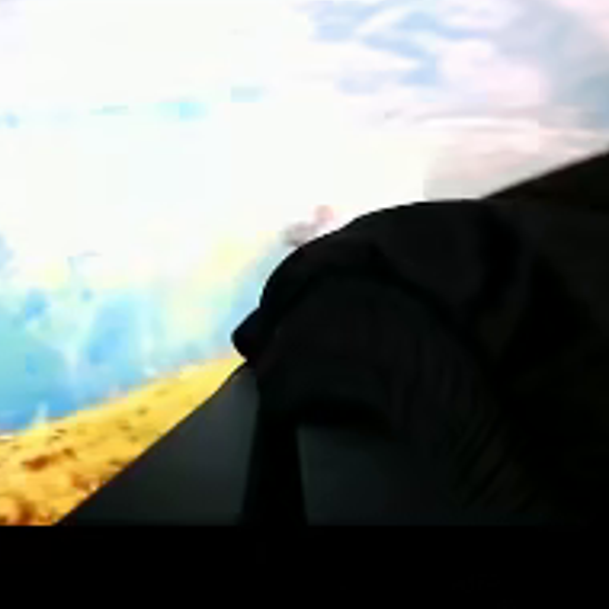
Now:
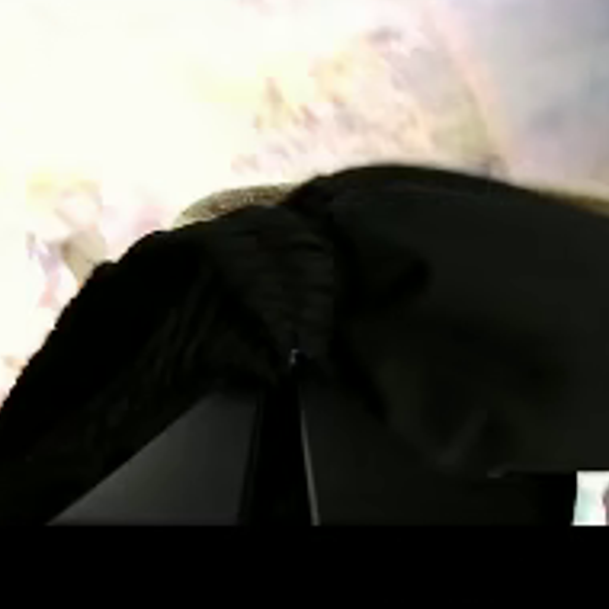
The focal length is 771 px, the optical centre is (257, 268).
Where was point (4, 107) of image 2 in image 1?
[128, 45]
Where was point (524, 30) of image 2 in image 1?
out of view
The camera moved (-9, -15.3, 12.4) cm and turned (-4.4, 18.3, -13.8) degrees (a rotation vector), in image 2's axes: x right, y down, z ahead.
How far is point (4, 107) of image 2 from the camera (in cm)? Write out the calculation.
In image 1: (128, 45)
Lens distortion: small
Corrected for the turn = (128, 45) rotated by (4.4, -18.3, 13.8) degrees = (-79, -108)
Disparity in y = -108 - 107 = -215 px
Pixels from centre = -108 - 268 = -376 px
Depth = (focal length * move down - pixels from centre * move ahead) / disparity = (771 * (-15.3) - (-376) * 12.4) / (-215) = (-11796.3 - (-4662.4)) / (-215) = -7133.9 / (-215) = 33.2 cm
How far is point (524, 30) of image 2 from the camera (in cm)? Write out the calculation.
In image 1: out of view, so can't triangulate
Depth: about 55.8 cm
